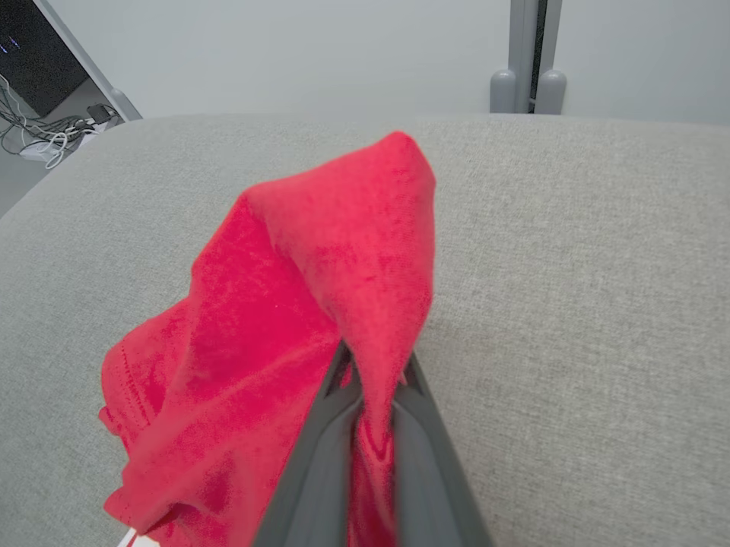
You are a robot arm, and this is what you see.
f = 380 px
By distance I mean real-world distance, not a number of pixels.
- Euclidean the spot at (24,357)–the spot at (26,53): 66 inches
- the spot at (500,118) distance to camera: 13 inches
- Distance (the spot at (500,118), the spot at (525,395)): 10 inches
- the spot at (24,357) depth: 11 inches
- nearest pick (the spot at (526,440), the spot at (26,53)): The spot at (526,440)
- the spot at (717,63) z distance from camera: 18 inches
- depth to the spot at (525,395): 7 inches
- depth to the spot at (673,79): 20 inches
